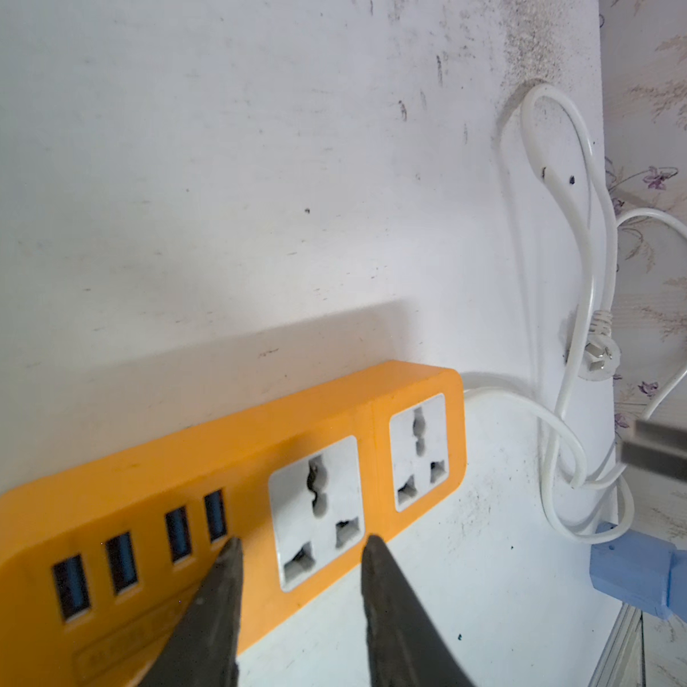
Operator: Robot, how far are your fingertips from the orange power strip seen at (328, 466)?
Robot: 2.5 centimeters
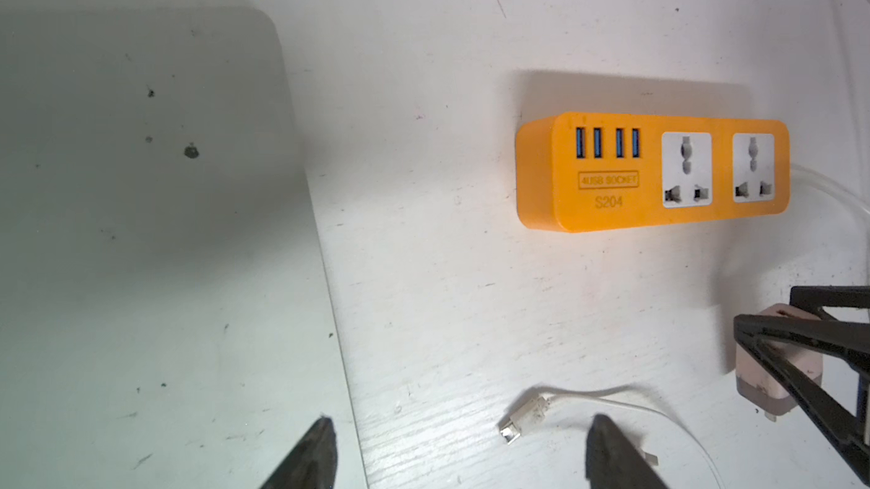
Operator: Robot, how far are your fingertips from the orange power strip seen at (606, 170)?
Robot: 12.6 centimeters
